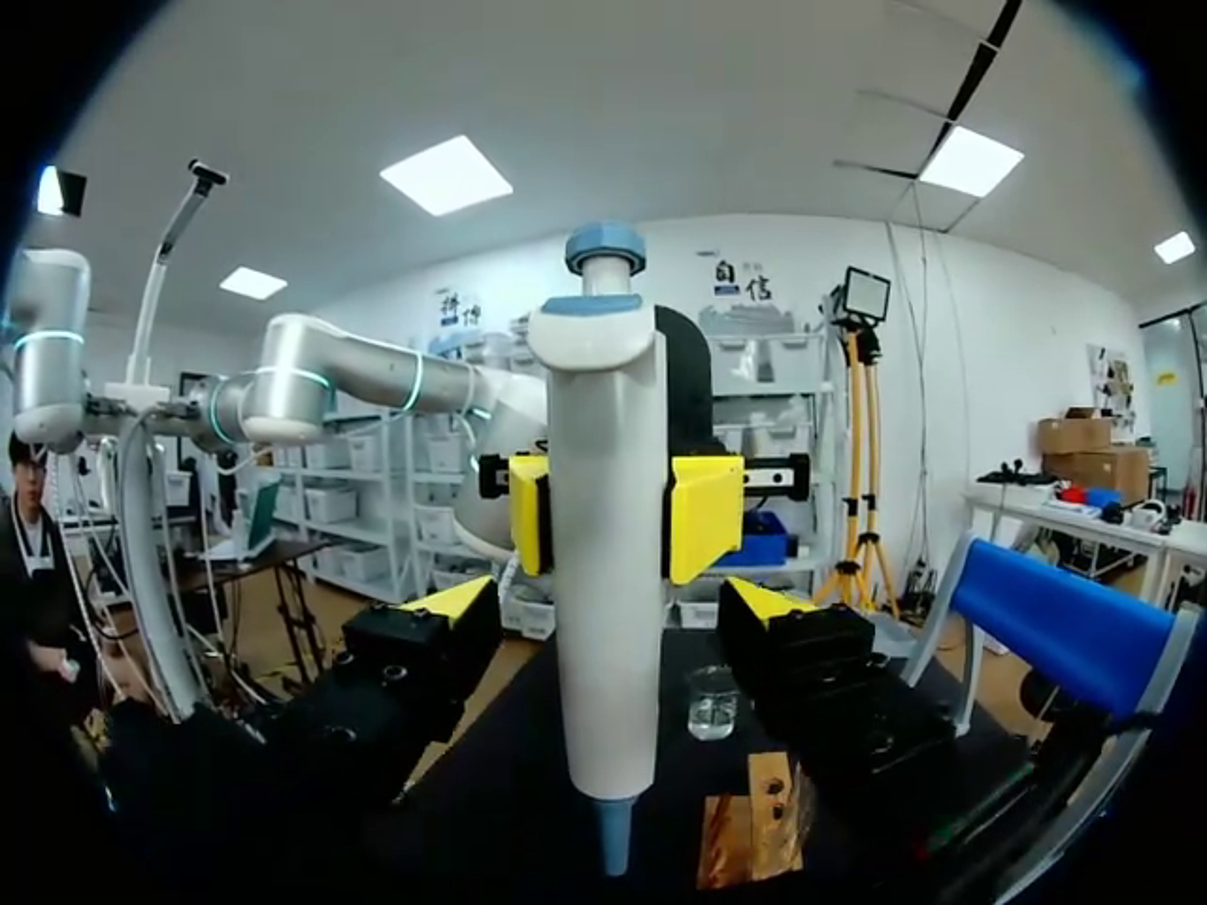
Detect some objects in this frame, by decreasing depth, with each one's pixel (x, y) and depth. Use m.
white storage bin: [334, 455]; 2.505 m
white storage bin: [327, 560]; 2.458 m
white storage bin: [329, 506]; 2.445 m
white storage bin: [364, 562]; 2.396 m
white storage bin: [364, 451]; 2.255 m
white storage bin: [446, 453]; 2.168 m
white storage bin: [434, 525]; 2.114 m
white storage bin: [538, 623]; 1.842 m
white storage bin: [734, 361]; 1.800 m
white storage bin: [694, 615]; 1.764 m
white storage bin: [796, 359]; 1.700 m
blue plastic bin: [764, 536]; 1.655 m
yellow tripod: [851, 577]; 1.478 m

